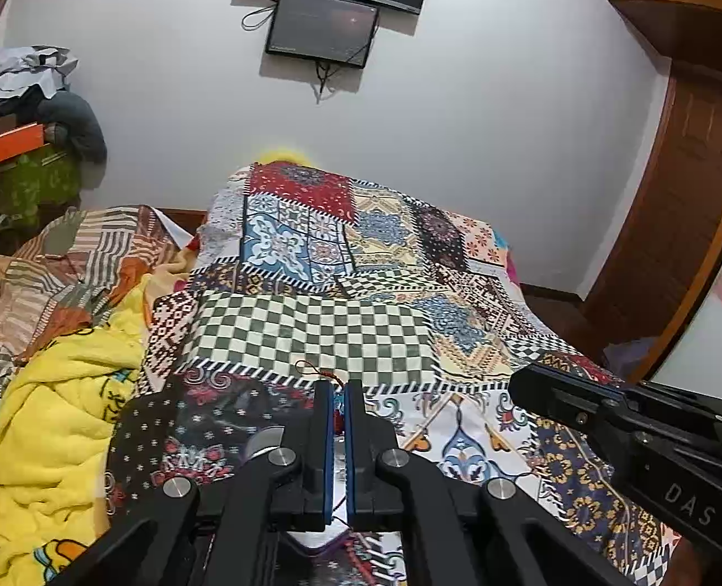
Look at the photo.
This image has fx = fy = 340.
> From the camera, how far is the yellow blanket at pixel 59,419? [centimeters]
22.4 cm
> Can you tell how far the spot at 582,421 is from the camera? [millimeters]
99 mm
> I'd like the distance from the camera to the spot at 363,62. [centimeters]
112.2 cm
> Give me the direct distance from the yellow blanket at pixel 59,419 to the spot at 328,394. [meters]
0.330 m
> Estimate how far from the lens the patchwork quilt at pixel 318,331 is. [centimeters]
36.1 cm
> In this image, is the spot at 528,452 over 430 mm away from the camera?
no
